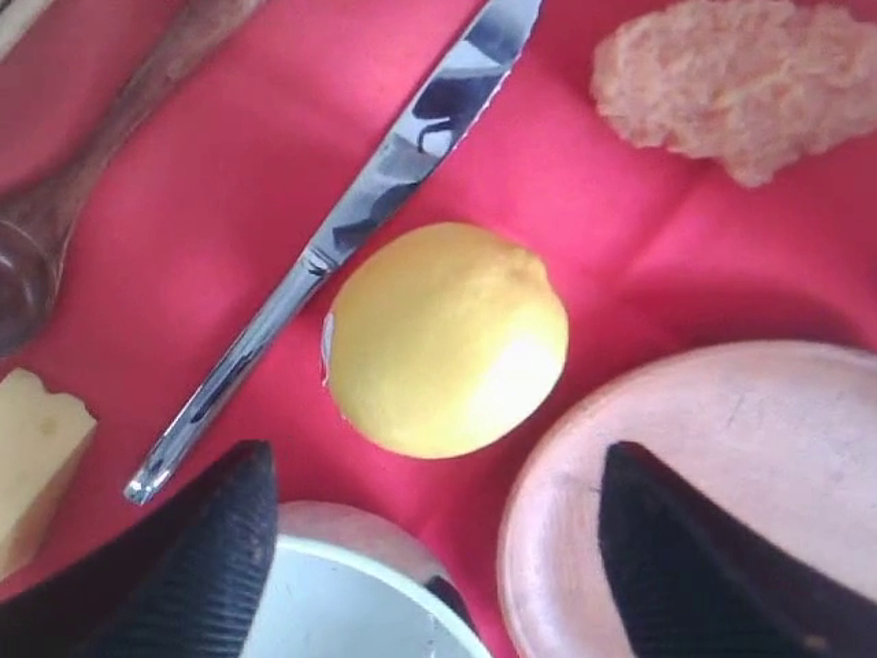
Prompt: Please state the horizontal and vertical adjustment that aligns the gripper's axis with the metal knife seen at (458, 89). A rough figure will do.
Response: 0.01 m right; 0.06 m up

Prompt: Measure the gap from the fingertips to the lemon. A rough figure will do.
Response: 0.04 m

Prompt: Is the metal knife seen at (458, 89) beyond where the jaws end up after a 0.07 m advance along their pointing direction?
Response: yep

